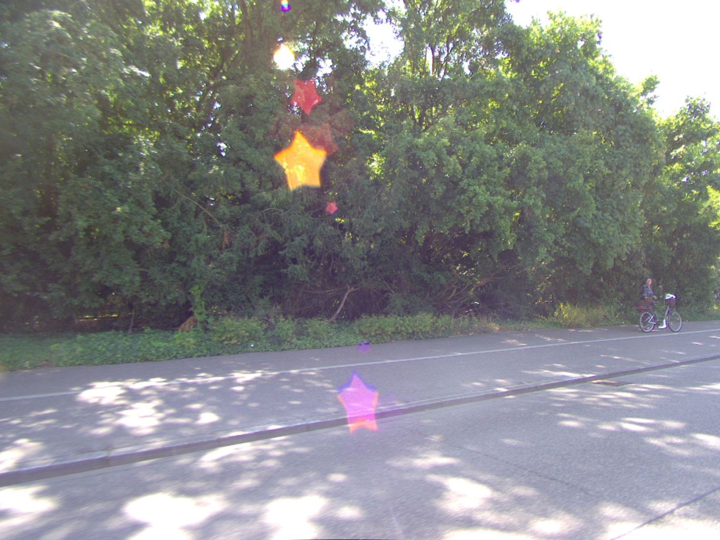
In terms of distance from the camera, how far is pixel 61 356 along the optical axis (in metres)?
7.43

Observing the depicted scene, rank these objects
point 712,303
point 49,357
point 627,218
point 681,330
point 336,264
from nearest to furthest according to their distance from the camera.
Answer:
point 49,357 → point 336,264 → point 681,330 → point 627,218 → point 712,303

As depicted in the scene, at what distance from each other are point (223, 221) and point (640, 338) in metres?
11.6

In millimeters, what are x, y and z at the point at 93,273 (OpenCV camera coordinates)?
(-5186, 65, 8463)

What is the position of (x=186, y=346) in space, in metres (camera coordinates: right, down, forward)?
(-3.37, 1.43, 8.46)

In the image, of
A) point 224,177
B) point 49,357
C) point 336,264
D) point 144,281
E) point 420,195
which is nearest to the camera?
point 49,357

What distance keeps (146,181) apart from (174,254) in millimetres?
1654

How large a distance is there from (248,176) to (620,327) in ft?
41.5

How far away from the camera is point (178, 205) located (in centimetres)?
984

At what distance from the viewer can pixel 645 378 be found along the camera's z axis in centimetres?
788

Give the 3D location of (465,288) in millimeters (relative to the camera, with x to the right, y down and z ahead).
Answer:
(3610, 625, 15362)

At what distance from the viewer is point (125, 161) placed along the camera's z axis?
28.9 ft

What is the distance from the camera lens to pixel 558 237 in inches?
619

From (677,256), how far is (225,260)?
62.9 ft

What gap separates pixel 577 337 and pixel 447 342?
3895 mm

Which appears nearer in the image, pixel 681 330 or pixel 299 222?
pixel 299 222

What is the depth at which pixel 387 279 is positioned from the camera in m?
14.3

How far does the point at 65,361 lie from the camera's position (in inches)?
291

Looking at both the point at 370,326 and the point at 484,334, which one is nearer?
the point at 370,326

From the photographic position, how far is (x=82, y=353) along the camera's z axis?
7607 millimetres

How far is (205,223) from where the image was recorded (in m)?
11.1

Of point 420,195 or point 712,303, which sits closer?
point 420,195

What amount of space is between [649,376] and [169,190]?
9904mm
